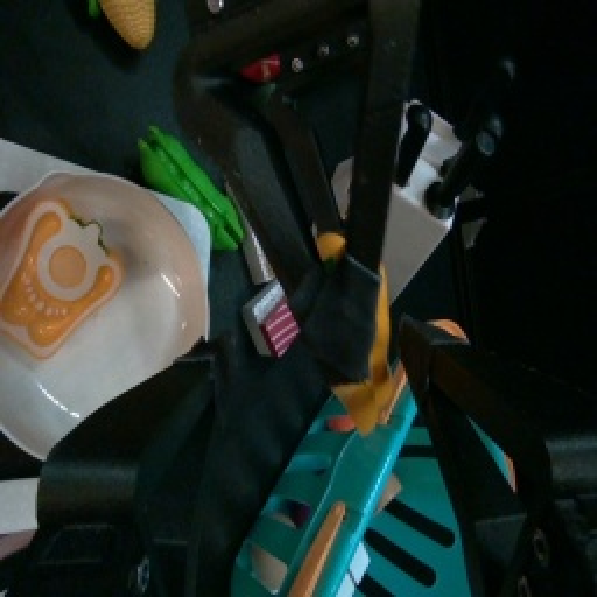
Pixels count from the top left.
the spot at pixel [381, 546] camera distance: 37.0 cm
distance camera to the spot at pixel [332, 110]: 40.2 cm
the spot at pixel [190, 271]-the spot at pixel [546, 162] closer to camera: The spot at pixel [190, 271]
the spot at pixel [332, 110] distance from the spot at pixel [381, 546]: 34.9 cm
